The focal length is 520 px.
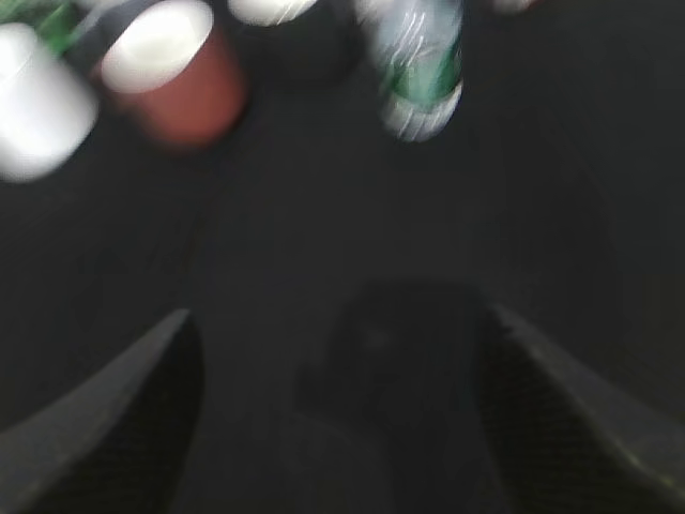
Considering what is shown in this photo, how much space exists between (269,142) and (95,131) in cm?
17.3

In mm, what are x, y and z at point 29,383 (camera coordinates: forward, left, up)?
(360, 215, -100)

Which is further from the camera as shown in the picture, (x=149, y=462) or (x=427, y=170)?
(x=427, y=170)

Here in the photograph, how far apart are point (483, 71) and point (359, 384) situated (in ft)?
0.862

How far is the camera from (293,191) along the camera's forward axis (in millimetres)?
395

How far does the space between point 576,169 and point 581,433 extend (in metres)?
0.316

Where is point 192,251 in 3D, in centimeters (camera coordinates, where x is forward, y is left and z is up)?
(38.6, 11.2, -1.0)

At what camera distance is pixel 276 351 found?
33.4 centimetres

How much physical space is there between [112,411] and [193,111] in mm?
371

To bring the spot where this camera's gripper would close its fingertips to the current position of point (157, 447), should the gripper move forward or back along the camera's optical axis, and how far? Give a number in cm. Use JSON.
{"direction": "back", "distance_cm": 2.8}

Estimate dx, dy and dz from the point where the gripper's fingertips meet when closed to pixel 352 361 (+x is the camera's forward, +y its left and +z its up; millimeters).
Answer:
(200, -6, -50)

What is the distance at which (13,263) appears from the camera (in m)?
0.419

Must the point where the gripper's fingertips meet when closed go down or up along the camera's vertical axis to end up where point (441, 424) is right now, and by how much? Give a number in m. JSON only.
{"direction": "down", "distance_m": 0.078}

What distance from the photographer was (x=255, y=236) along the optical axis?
38.2 centimetres

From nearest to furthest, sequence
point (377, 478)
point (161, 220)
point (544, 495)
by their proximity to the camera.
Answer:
1. point (544, 495)
2. point (377, 478)
3. point (161, 220)

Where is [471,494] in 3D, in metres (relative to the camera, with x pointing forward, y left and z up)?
(0.273, -0.065, -0.133)

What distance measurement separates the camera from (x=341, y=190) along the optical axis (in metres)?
0.387

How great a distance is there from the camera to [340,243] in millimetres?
364

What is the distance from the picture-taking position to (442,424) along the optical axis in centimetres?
29.3

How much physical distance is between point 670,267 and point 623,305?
0.125ft

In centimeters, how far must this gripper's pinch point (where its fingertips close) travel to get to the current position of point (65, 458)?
6.5

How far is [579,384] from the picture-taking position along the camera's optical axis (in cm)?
8.4

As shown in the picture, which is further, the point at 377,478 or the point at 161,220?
the point at 161,220

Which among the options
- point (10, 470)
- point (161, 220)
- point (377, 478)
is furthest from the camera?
point (161, 220)

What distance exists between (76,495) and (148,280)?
336mm

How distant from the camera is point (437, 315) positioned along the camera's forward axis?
0.325 m

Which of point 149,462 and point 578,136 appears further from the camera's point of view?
point 578,136
